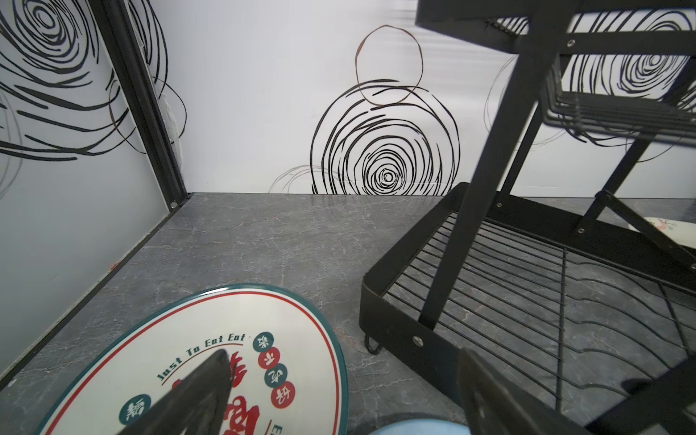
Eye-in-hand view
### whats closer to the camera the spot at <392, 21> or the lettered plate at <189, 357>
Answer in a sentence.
Of the spot at <392, 21> and the lettered plate at <189, 357>, the one in front from the camera's view is the lettered plate at <189, 357>.

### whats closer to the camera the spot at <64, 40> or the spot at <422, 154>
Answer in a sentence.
Of the spot at <64, 40> and the spot at <422, 154>, the one in front from the camera's view is the spot at <64, 40>.

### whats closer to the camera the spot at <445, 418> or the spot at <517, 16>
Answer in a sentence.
Of the spot at <445, 418> and the spot at <517, 16>, the one in front from the camera's view is the spot at <517, 16>.

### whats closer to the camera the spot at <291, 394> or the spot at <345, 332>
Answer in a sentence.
Of the spot at <291, 394> and the spot at <345, 332>, the one in front from the camera's view is the spot at <291, 394>.

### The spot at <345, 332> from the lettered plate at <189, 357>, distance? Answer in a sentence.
The 3D distance between the spot at <345, 332> and the lettered plate at <189, 357> comes to 14.0 centimeters.

